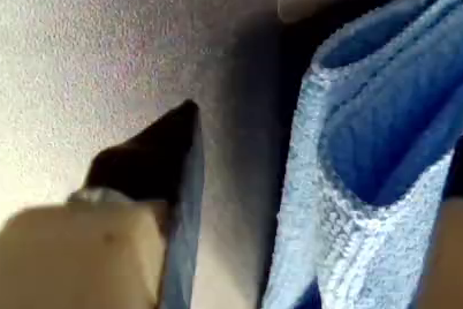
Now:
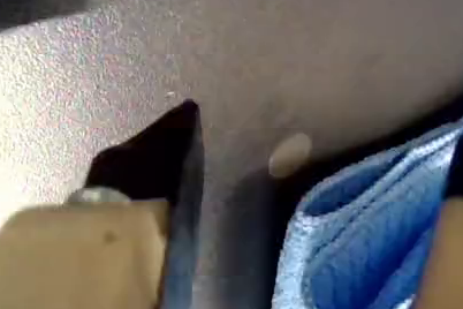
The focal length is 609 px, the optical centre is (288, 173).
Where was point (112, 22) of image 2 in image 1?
out of view
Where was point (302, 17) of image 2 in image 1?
out of view
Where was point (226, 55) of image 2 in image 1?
out of view
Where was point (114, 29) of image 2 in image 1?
out of view
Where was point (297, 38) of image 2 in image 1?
out of view
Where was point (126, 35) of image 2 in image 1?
out of view
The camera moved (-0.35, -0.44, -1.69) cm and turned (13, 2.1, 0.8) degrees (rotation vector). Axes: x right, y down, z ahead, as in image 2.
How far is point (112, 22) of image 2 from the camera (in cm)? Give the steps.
Same point in image 1: out of view, so can't triangulate
Estimated depth ~ 12.1 cm
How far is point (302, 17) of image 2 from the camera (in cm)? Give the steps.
Same point in image 1: out of view, so can't triangulate
Estimated depth ~ 14.8 cm
